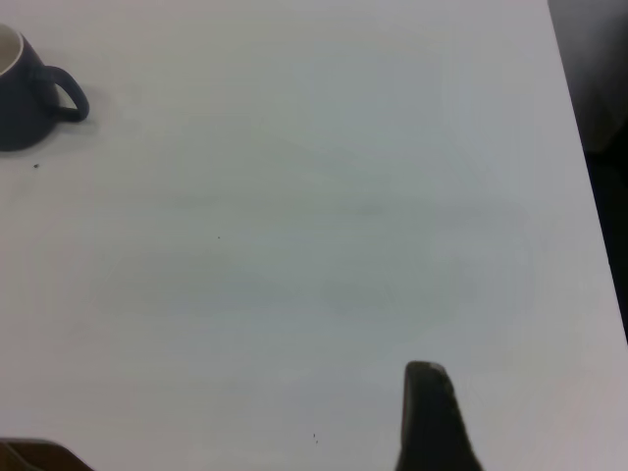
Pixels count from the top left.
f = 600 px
farther from camera: the spot at pixel (446, 450) or the spot at pixel (398, 386)? The spot at pixel (398, 386)
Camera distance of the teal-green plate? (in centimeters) Not found
What is the depth value of the grey cup? (in centimeters) 52.7 cm
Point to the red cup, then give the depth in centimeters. Not visible
